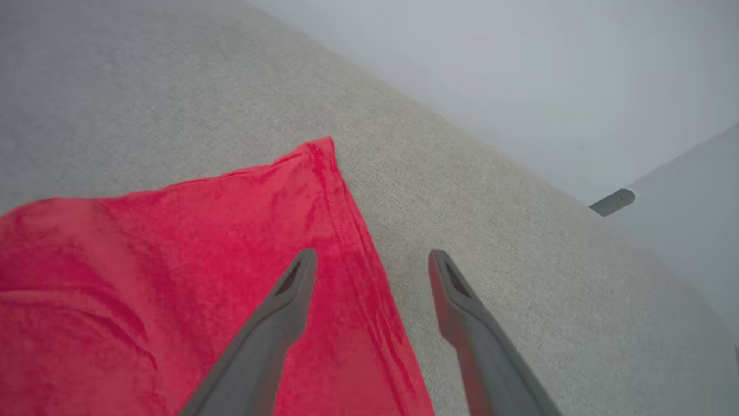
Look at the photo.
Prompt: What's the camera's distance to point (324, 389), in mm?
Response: The camera is 184 mm from point (324, 389).

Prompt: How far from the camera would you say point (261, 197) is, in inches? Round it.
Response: That's 9 in.

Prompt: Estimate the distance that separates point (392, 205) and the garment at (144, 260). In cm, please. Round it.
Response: I get 19 cm.

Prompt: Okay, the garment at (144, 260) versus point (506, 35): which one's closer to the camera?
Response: The garment at (144, 260) is the nearer one.

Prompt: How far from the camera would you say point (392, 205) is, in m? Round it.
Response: It's 0.25 m away.

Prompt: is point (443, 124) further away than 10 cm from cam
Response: yes

